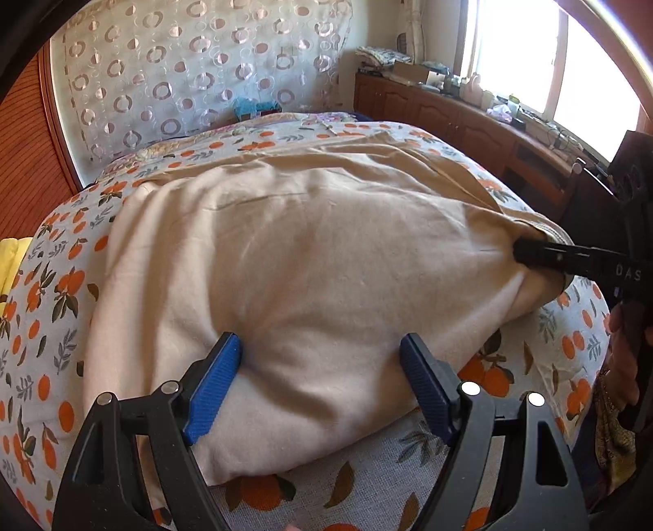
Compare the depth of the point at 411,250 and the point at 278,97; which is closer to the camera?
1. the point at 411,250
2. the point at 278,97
1. the point at 411,250
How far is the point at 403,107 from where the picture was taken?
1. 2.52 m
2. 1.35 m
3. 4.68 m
2. 1.35 m
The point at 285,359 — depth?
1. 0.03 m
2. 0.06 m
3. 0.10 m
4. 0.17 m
3. 0.10 m
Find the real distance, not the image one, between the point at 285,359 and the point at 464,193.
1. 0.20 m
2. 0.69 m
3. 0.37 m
1. 0.20 m
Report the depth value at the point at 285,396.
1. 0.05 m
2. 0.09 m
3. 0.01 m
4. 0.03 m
2. 0.09 m
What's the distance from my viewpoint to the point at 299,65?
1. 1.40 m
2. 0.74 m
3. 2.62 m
1. 1.40 m
